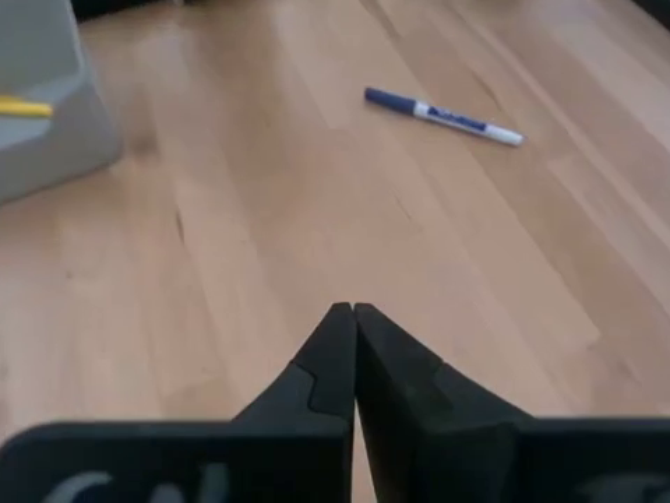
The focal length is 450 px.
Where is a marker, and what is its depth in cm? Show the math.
Location: (443, 115)
Edge pixels: (365, 93), (523, 140)
Size in pixels = sqrt((523 - 365)^2 + (140 - 93)^2) = 165 px
True size: about 14.1 cm
Distance = focal length * true size / size in pixels = 450 * 14.1 / 165 = 38.5 cm
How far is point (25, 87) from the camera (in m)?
0.457
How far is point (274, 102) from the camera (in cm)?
42.5
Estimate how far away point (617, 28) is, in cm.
43.6
